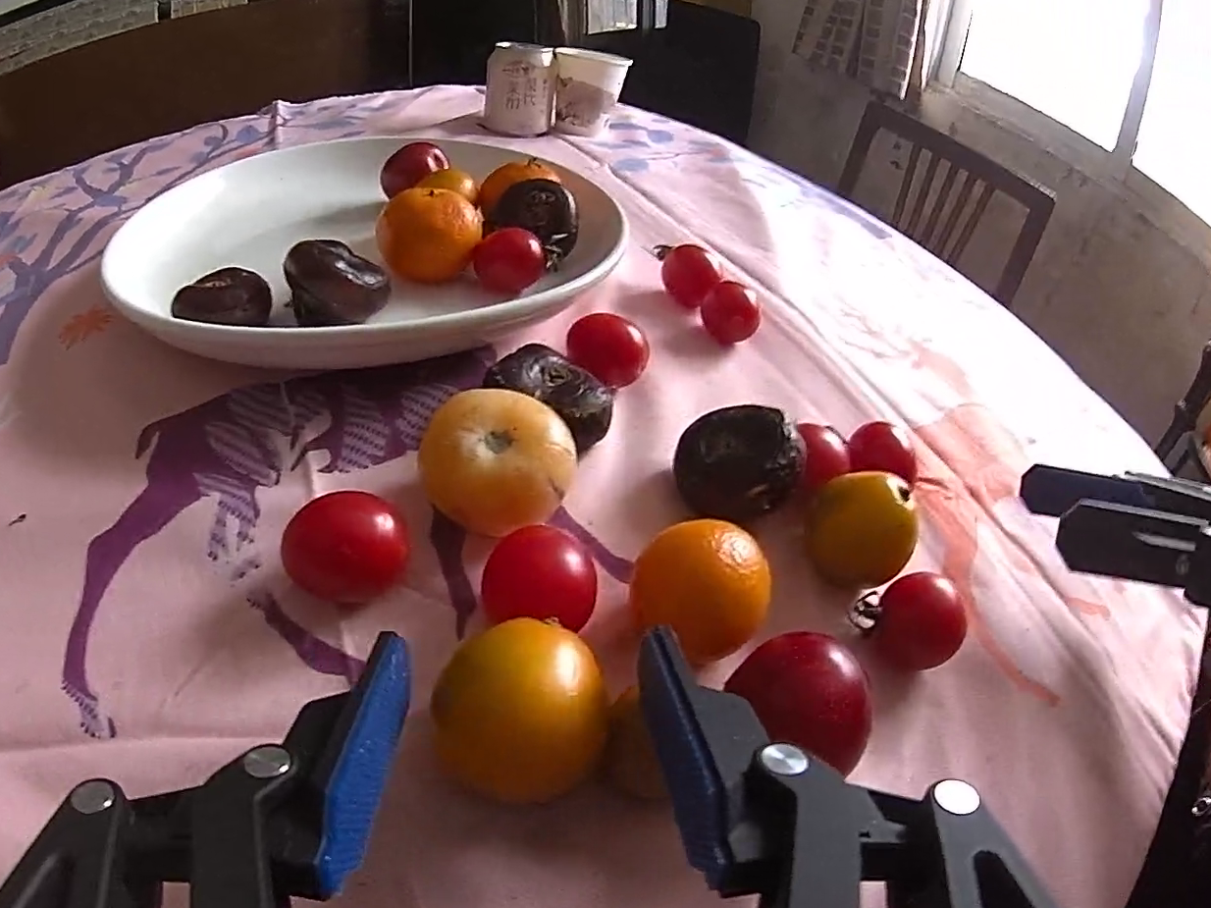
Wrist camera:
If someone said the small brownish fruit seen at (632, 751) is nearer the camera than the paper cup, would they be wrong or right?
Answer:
Right.
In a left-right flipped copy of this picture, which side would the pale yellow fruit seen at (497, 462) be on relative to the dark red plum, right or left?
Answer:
Right.
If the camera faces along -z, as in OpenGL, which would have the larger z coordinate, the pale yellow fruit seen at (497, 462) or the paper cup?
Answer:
The pale yellow fruit.
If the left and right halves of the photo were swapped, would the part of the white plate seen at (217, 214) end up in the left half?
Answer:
No.
